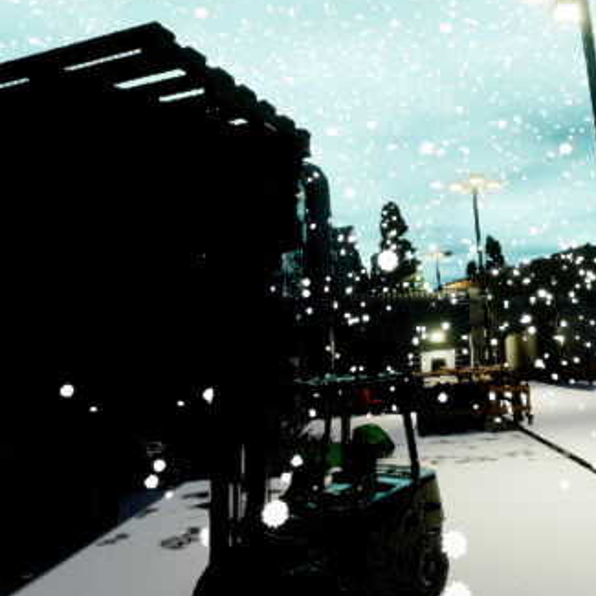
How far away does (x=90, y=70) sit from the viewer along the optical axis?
379 cm

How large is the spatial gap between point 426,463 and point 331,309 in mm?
12689

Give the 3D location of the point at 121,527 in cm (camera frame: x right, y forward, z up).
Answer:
(-265, 1087, -356)

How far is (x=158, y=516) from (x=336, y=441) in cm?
808

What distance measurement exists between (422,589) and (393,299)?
20917mm

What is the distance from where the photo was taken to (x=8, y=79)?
4372 mm

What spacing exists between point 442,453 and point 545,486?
14.4 ft

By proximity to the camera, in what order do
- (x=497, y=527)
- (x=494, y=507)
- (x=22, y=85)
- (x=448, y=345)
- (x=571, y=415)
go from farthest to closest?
(x=448, y=345), (x=571, y=415), (x=494, y=507), (x=497, y=527), (x=22, y=85)

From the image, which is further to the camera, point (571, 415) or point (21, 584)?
point (571, 415)

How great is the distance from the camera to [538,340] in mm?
35151

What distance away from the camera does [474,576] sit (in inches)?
266

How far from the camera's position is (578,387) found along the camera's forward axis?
105 feet

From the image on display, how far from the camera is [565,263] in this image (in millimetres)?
45232

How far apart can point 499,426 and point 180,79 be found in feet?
55.7

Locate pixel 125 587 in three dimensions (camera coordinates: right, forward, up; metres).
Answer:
(-1.85, 7.92, -3.26)

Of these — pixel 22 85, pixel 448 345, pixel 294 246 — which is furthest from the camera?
pixel 448 345

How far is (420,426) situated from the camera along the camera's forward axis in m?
18.4

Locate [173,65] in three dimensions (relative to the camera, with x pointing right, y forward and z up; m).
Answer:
(-0.75, 3.68, 1.46)

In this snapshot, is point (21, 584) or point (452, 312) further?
point (452, 312)

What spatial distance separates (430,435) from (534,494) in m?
8.03

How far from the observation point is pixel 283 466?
561 inches

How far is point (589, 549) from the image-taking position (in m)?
7.09

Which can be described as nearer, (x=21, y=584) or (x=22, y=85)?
(x=22, y=85)
